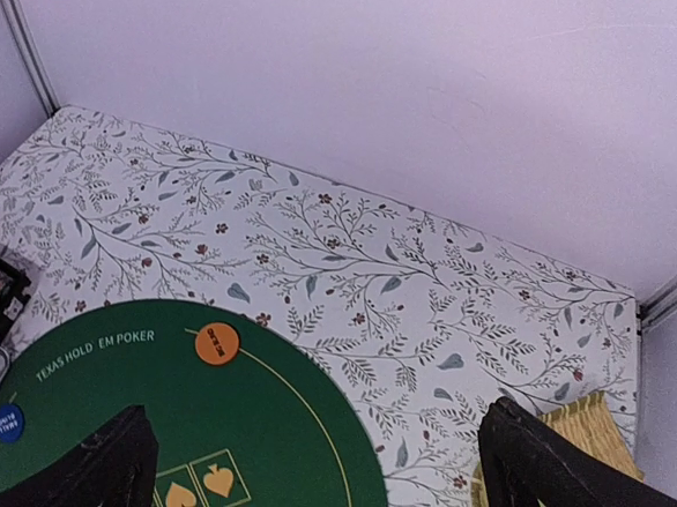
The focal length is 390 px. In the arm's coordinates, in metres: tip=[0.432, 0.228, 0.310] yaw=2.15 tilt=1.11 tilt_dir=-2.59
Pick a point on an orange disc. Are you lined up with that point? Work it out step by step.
Orange disc: at (216, 340)
Spot straight below the gripper: (307, 475)
Error right in the image: about -0.097 m
Error up in the image: about 0.142 m
Image right, in the arm's axes = (cos(yaw), sin(yaw)) = (cos(2.15), sin(2.15)) = (-0.547, 0.837)
Image up, in the arm's axes = (-sin(yaw), cos(yaw)) = (-0.837, -0.547)
Move = error right * image right + error up * image up = -0.097 * (-0.547, 0.837) + 0.142 * (-0.837, -0.547) = (-0.066, -0.159) m
Target = tip + move = (0.432, 0.228) + (-0.066, -0.159) = (0.366, 0.069) m
Distance to move = sqrt((-0.066)^2 + (-0.159)^2) = 0.172 m
Lined up (within 0.02 m)? 0.172 >= 0.02, so no
